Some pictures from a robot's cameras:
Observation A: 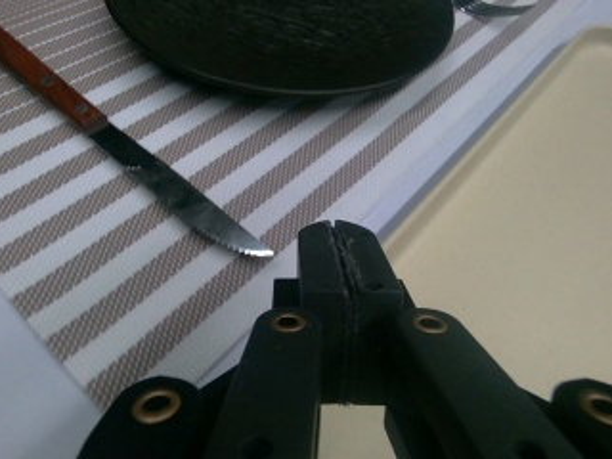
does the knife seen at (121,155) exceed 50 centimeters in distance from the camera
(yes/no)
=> no
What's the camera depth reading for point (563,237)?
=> 19.5 centimeters
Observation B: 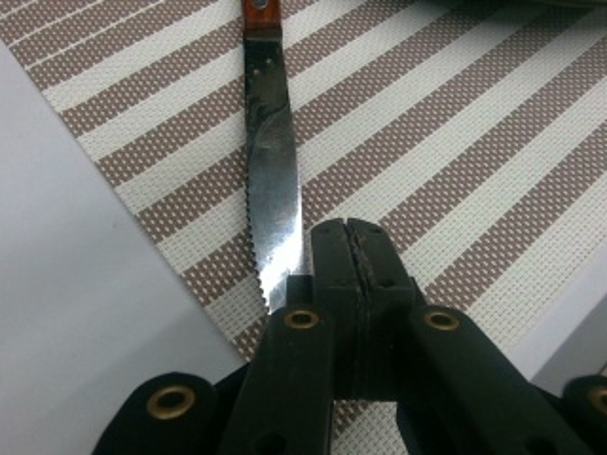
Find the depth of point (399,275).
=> 7.9 centimeters
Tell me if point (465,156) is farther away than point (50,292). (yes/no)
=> yes
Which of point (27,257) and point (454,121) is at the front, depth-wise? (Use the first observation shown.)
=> point (27,257)
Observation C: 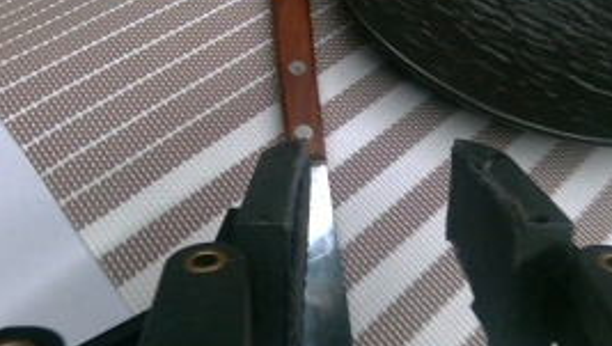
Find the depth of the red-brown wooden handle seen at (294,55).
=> 18.2 centimeters
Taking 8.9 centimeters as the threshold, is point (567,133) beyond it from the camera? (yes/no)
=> yes
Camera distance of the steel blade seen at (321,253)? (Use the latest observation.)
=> 15.5 centimeters
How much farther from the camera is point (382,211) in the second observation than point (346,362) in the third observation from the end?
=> 4.4 centimeters
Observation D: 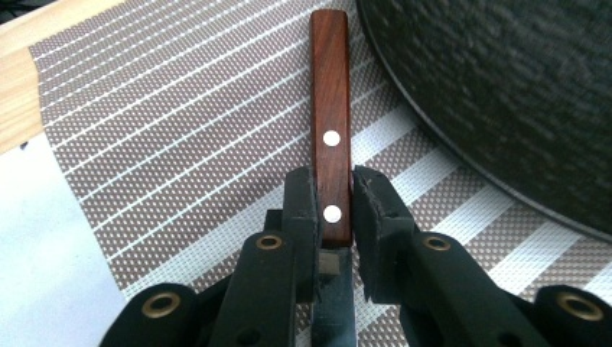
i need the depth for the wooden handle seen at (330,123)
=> 9.9 centimeters
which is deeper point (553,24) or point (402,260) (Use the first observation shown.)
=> point (553,24)
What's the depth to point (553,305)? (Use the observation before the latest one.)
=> 7.5 centimeters
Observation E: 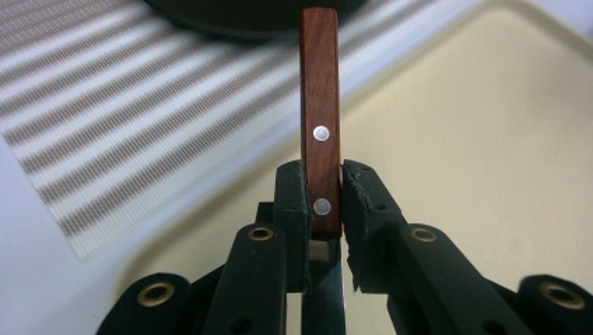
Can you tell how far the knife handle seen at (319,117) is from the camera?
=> 9.8 centimeters
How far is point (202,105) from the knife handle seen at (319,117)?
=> 12.4 centimeters
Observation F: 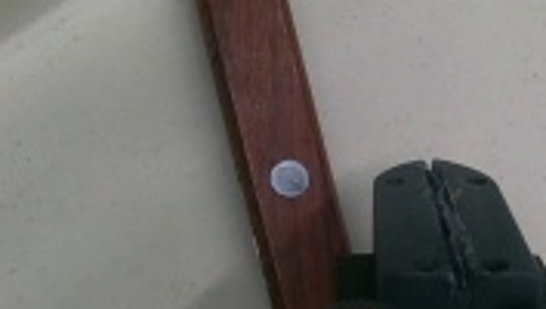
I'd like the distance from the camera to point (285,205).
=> 9.4 centimeters
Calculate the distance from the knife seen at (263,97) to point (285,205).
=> 1.7 centimeters
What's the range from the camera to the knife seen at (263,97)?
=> 10.0 centimeters
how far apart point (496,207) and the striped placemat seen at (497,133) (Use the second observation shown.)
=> 2.8 centimeters
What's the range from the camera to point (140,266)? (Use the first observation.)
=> 16.3 centimeters
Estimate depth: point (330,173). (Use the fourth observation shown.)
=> 9.4 centimeters
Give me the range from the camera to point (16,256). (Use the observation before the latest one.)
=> 15.1 centimeters
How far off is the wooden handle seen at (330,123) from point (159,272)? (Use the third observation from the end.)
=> 7.7 centimeters
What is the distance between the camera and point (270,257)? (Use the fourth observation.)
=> 6.4 centimeters
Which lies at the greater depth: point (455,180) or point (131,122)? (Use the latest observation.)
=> point (131,122)
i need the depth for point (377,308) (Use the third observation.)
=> 15.2 centimeters
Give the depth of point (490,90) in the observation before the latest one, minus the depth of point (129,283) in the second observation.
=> 11.6 centimeters
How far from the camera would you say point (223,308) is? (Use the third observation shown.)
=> 6.3 centimeters
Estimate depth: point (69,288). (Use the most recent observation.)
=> 11.0 centimeters
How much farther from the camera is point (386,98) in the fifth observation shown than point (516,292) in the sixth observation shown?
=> 14.0 centimeters
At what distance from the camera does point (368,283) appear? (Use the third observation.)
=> 15.6 centimeters
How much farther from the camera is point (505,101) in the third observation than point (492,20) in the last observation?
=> 3.1 centimeters
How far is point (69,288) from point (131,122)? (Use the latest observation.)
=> 3.0 centimeters
